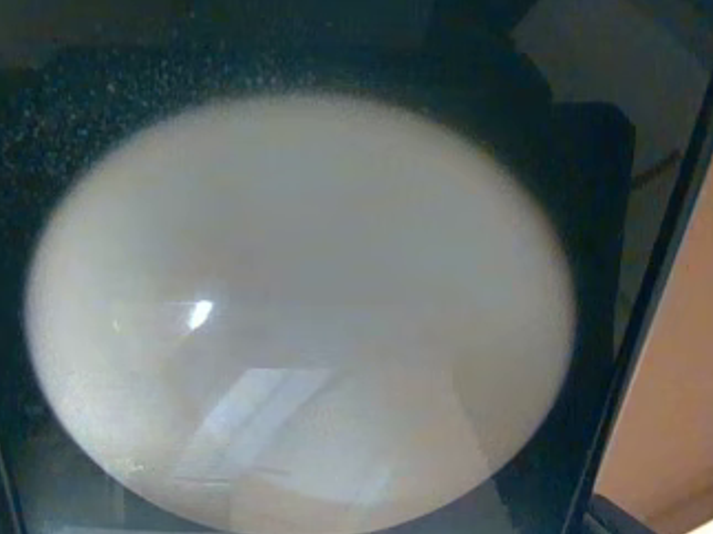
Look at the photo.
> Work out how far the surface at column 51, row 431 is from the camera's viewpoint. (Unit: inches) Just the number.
3.0
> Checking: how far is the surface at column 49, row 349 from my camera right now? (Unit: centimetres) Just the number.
7.2
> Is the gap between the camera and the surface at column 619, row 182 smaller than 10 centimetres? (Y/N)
Y
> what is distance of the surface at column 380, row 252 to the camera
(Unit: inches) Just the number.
2.7
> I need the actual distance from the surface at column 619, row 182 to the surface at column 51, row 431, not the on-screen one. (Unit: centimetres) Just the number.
6.4
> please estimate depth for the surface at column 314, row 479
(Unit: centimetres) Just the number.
8.1
